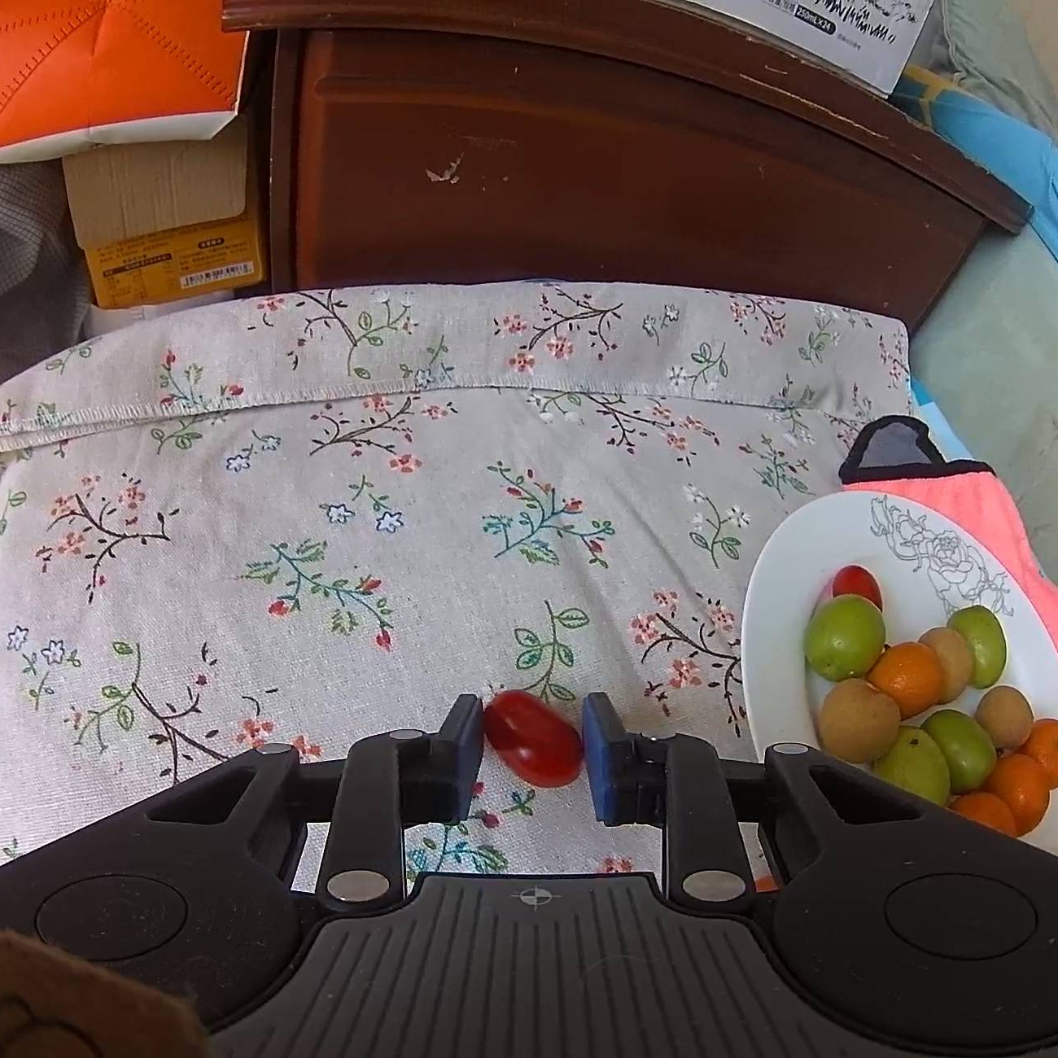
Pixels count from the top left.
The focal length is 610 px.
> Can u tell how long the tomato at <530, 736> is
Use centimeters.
Approximately 3.2 cm
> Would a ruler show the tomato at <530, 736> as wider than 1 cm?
Yep
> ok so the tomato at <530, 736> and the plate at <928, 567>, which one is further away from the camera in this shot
The plate
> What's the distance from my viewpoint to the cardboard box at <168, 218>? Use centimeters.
Approximately 27.9 cm
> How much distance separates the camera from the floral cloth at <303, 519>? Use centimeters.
Approximately 20.0 cm
